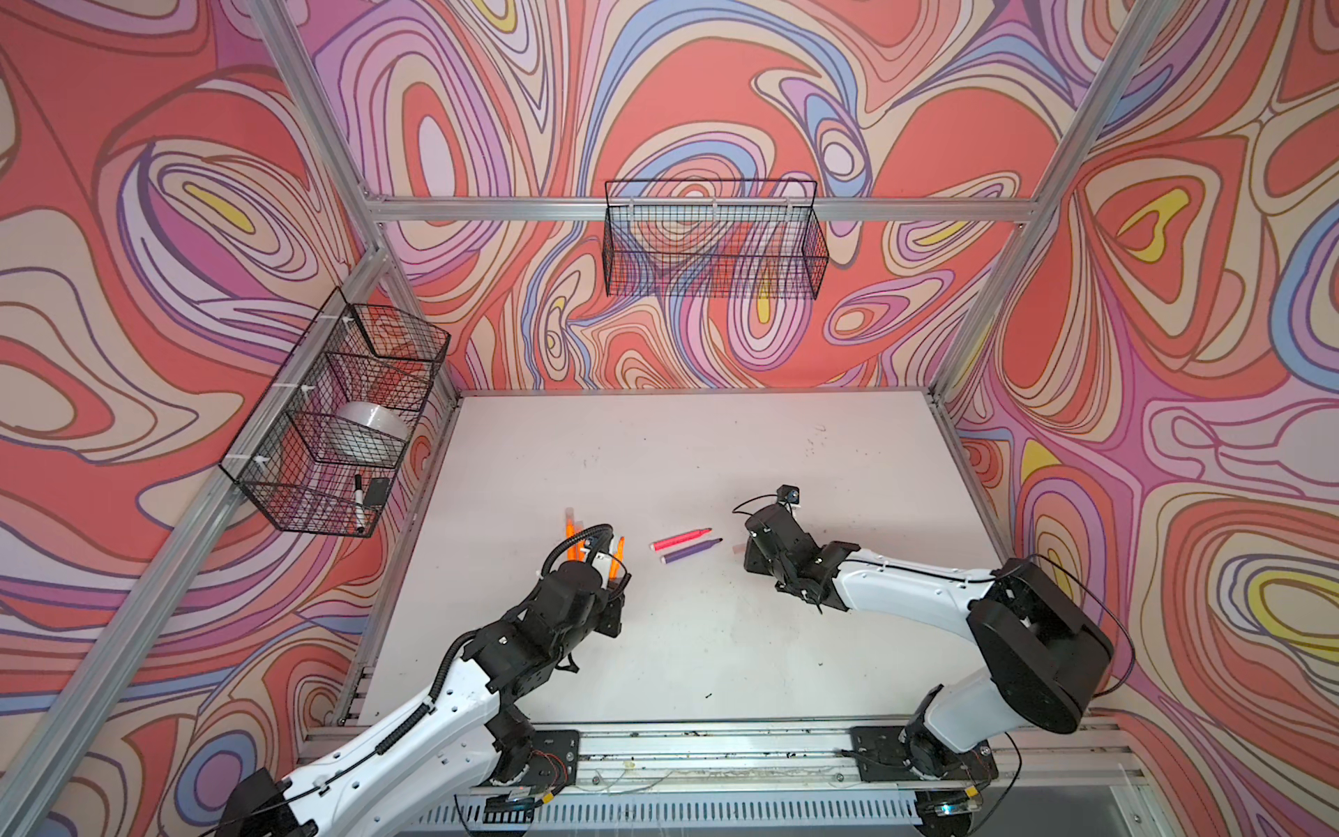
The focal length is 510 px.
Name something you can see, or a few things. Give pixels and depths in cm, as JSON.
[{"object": "white tape roll", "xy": [374, 421], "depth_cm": 74.7}, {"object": "aluminium front rail", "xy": [756, 755], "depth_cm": 75.9}]
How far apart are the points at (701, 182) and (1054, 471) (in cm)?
81.7
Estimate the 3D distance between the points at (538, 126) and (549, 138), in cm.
2.5
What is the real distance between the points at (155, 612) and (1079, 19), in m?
1.396
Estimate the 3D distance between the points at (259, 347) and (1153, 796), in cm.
139.6
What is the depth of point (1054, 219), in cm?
92.2
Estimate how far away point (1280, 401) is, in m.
0.566
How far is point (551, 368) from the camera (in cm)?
122.7
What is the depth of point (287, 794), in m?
0.422
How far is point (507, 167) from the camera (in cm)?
89.1
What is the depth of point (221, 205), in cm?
63.8
